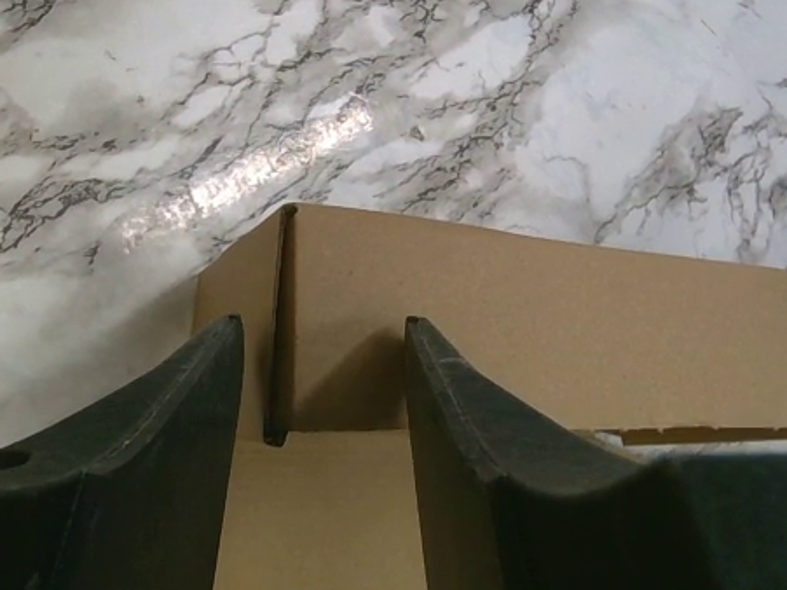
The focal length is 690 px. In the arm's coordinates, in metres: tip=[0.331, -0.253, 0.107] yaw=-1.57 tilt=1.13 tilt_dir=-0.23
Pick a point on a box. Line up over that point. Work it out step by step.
Box: at (643, 348)
Going straight down, the gripper lands at: (320, 333)
Gap right in the picture ≈ 0.087 m
Gap up in the picture ≈ -0.002 m
Picture right, in the arm's axes = (cos(yaw), sin(yaw)) = (cos(-1.57), sin(-1.57)) = (0.001, -1.000)
Picture up, in the arm's axes = (-sin(yaw), cos(yaw)) = (1.000, 0.001)
Move = gap right * picture right + gap up * picture up = 0.087 * (0.001, -1.000) + (-0.002) * (1.000, 0.001) = (-0.002, -0.087) m
Target = tip + move = (0.331, -0.253) + (-0.002, -0.087) = (0.329, -0.340) m
Distance to move = sqrt((-0.002)^2 + (-0.087)^2) = 0.087 m
Lined up before the move (within 0.02 m)? 0.087 >= 0.02, so no
